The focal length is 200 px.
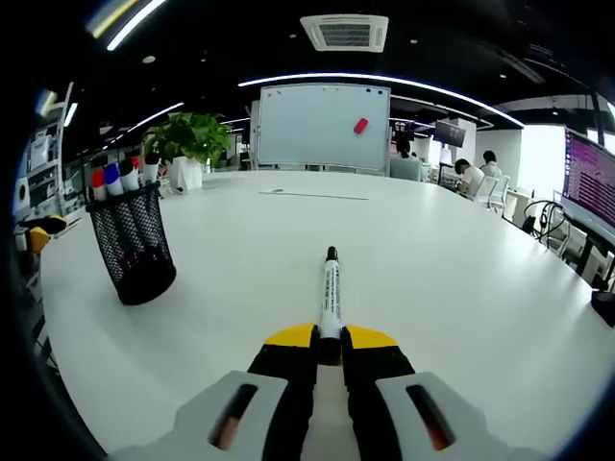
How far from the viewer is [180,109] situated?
3466 millimetres

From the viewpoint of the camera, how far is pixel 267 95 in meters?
1.158

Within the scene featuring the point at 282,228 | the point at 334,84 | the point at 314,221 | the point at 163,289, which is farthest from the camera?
the point at 334,84

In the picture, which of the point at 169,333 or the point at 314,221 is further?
the point at 314,221

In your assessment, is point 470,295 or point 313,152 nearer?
point 470,295

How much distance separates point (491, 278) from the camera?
0.596 feet

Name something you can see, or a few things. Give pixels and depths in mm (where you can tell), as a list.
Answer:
- mesh pen holder (135, 254)
- marker (332, 292): 156 mm
- white table (460, 288): 170 mm
- whiteboard (321, 127): 1212 mm

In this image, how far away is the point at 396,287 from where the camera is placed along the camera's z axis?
7.02 inches

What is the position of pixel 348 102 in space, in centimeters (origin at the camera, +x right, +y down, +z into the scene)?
(17.1, -86.5, 111.4)

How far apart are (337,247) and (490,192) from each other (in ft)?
10.657

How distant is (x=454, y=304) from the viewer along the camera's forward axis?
0.490 feet

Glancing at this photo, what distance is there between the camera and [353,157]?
1.263m

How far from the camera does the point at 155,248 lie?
5.68 inches

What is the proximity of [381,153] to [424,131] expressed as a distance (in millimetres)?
5259

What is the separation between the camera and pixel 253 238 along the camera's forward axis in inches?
10.42

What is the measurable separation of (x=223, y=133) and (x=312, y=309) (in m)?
0.750

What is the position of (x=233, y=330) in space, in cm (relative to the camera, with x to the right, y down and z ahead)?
(-6.3, 6.9, 12.4)
